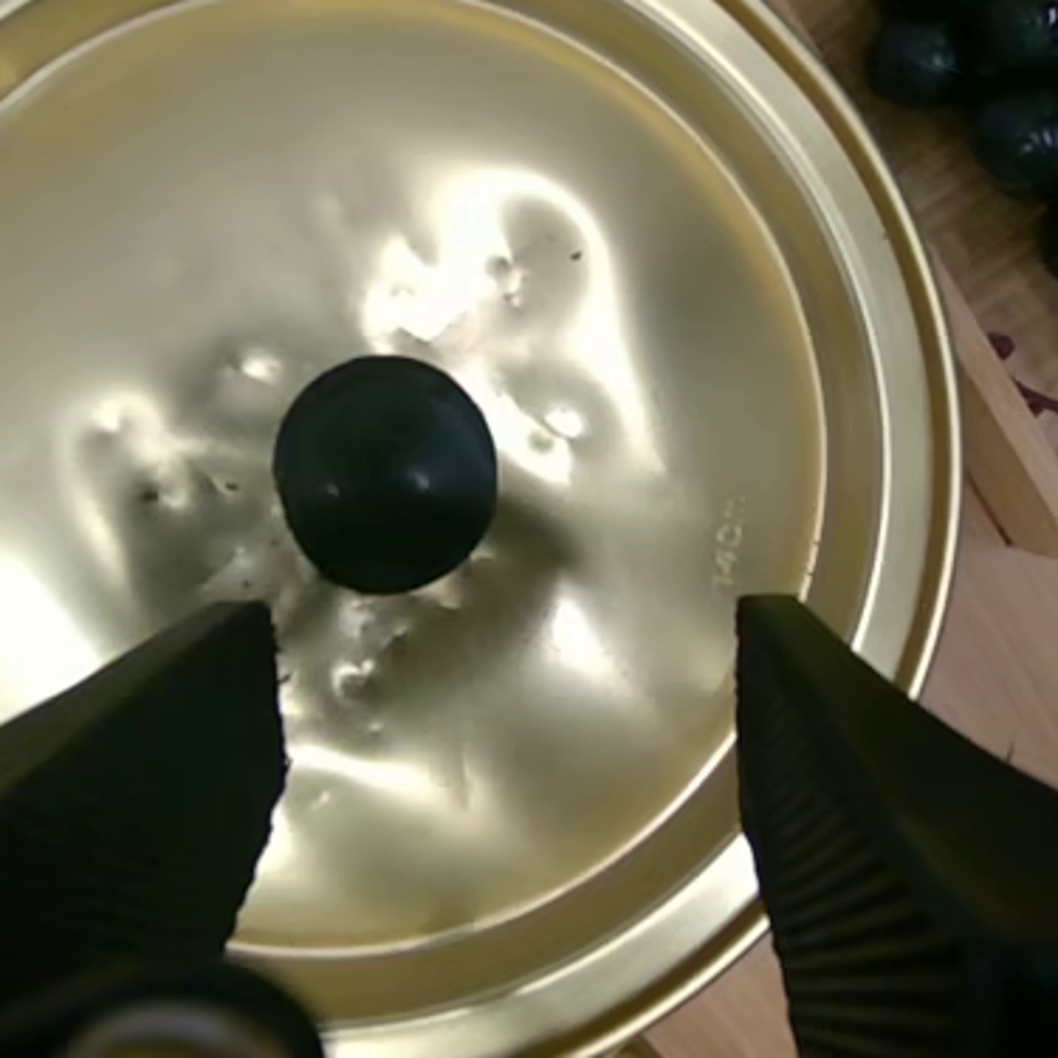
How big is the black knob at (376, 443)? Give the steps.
Physical span ≈ 2.9 cm
Endpoints: (349, 361), (424, 586)
Span in pixels = √((424 - 349)² + (586 - 361)²) = 237 px
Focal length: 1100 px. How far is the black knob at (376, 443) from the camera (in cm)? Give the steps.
Distance from the camera = focal length × physical span / span in pixels = 1100 × 2.9 / 237 = 13.5 cm
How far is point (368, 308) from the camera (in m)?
0.14
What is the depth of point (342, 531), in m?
0.13
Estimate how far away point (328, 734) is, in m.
0.14
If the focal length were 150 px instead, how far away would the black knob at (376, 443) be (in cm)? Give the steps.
Distance from the camera = focal length × physical span / span in pixels = 150 × 2.9 / 237 = 1.8 cm
